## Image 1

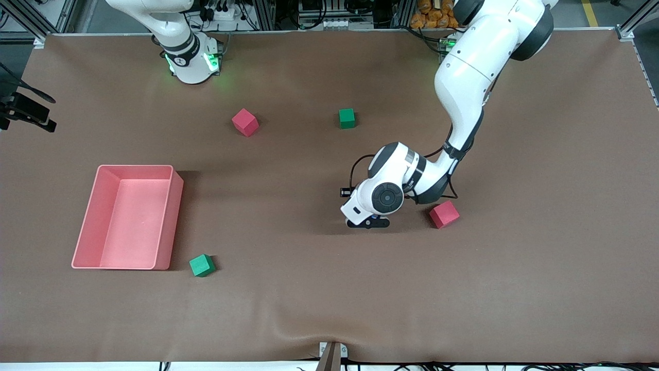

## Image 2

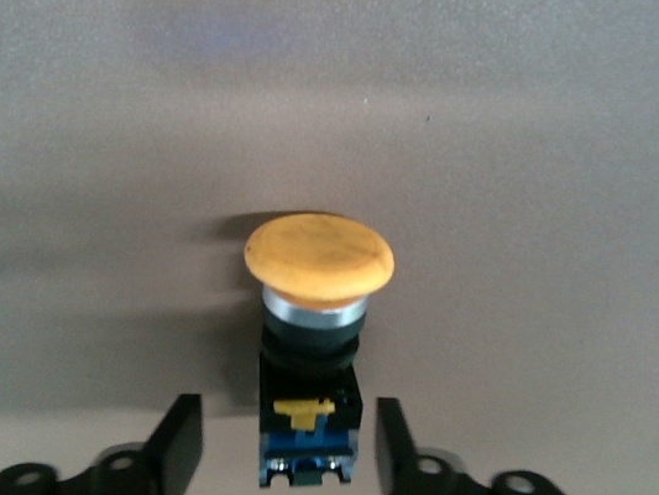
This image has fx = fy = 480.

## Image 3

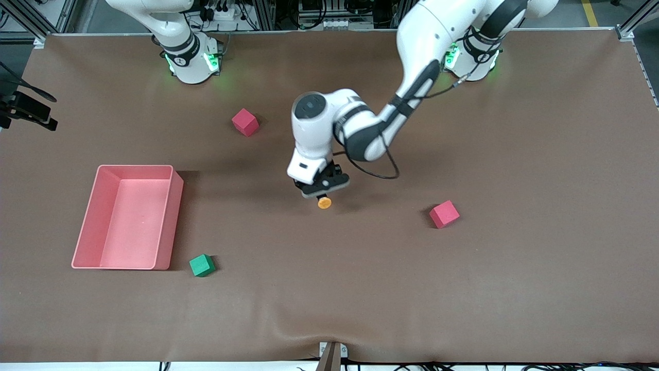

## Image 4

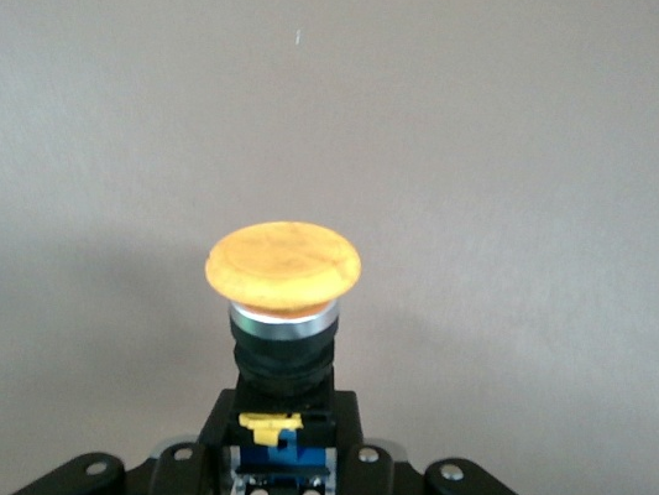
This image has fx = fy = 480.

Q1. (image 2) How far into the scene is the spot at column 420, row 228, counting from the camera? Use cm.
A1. 15 centimetres

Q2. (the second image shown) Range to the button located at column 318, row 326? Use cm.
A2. 12 centimetres

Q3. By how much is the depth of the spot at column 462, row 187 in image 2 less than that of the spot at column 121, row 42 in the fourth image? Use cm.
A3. 12 centimetres

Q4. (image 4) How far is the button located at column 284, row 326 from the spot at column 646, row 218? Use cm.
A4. 25 centimetres

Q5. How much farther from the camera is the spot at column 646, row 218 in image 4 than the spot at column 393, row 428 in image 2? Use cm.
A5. 14 centimetres

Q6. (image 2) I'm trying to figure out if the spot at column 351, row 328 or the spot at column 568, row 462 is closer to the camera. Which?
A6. the spot at column 351, row 328

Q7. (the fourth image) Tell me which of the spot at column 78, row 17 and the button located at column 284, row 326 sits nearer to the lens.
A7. the button located at column 284, row 326

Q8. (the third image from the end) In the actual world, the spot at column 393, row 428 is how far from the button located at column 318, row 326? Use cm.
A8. 4 centimetres

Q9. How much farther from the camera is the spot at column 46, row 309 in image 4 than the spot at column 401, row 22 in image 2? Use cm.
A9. 13 centimetres

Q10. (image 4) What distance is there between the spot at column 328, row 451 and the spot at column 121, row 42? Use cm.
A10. 24 centimetres

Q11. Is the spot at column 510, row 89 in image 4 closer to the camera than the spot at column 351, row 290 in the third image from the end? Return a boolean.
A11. false

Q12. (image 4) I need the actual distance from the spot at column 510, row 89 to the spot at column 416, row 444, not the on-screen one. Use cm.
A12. 20 centimetres

